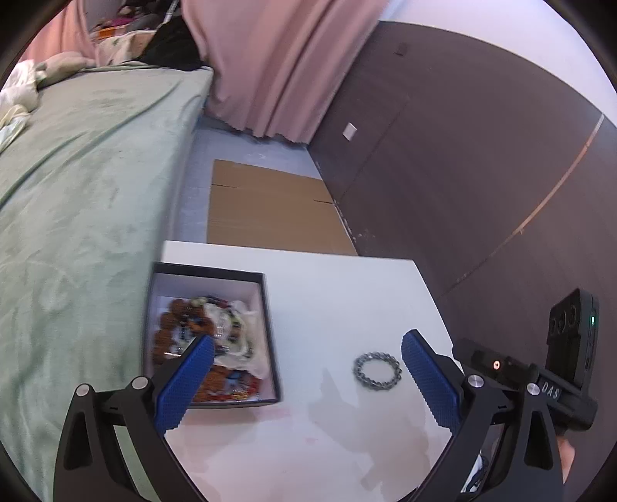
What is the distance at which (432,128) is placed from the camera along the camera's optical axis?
0.739 meters

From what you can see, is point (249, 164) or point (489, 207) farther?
point (249, 164)

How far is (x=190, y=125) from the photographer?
0.531 metres

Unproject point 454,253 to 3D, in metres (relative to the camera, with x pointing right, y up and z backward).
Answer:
(0.495, 0.038, -0.694)

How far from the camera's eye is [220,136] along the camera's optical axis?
132.1 cm

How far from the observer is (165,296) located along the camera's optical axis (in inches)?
7.94

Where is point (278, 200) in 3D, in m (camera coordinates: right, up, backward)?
(-0.147, 0.320, -1.155)

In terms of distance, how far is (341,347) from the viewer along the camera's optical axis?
27.4 centimetres

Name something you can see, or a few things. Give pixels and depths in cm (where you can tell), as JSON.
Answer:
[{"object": "green blanket", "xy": [77, 185]}, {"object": "black open box", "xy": [210, 276], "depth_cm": 20.1}, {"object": "dark brown wall", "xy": [463, 155], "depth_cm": 63.8}, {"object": "grey chain bracelet", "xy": [377, 372]}, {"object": "white table", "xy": [339, 294], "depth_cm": 32.6}]

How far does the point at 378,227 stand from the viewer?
1.031m

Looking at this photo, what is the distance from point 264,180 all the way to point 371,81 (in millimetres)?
855

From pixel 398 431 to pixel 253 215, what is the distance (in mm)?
960

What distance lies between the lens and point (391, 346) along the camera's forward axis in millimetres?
306

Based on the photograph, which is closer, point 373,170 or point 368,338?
point 368,338

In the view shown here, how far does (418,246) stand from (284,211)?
0.628m

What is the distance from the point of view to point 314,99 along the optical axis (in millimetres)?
1263

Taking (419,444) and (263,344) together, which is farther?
(419,444)

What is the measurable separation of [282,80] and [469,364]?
5.070ft
